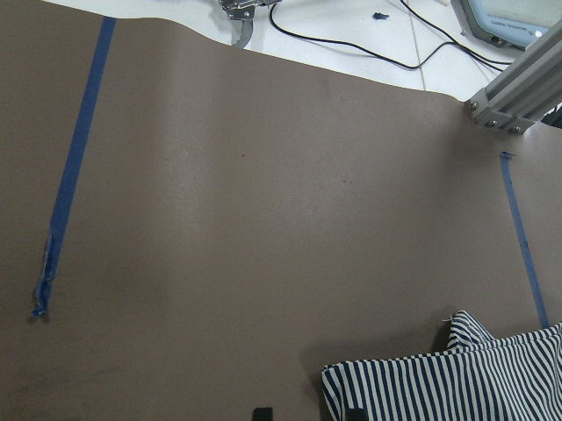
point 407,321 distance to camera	320 mm
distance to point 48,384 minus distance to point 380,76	-357 mm
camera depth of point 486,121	429 mm
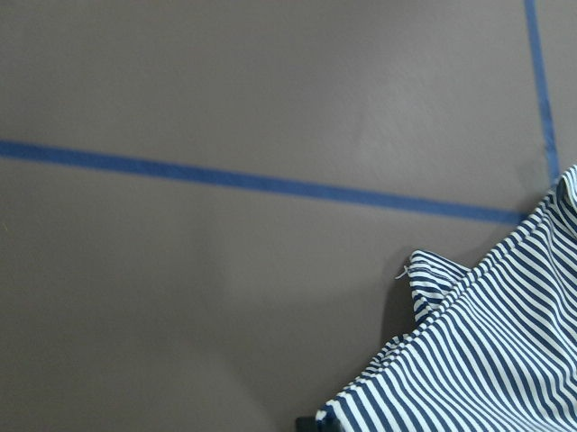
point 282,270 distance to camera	245 mm
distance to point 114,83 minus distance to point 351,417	49 mm
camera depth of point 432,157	284 mm
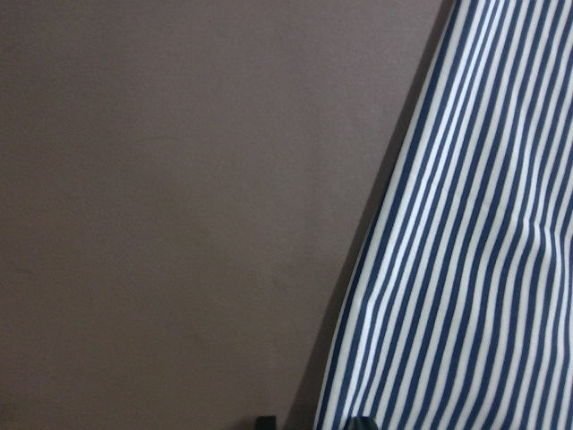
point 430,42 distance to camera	171 mm
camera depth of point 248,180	157 mm
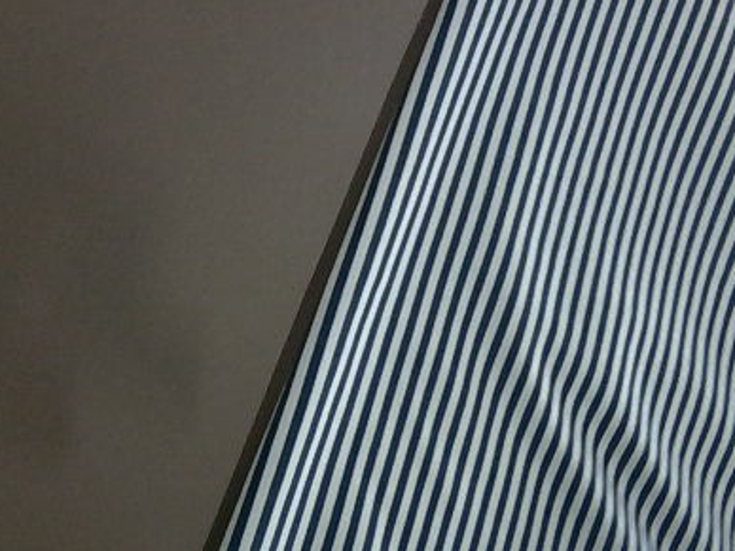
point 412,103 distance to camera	336 mm
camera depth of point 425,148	338 mm
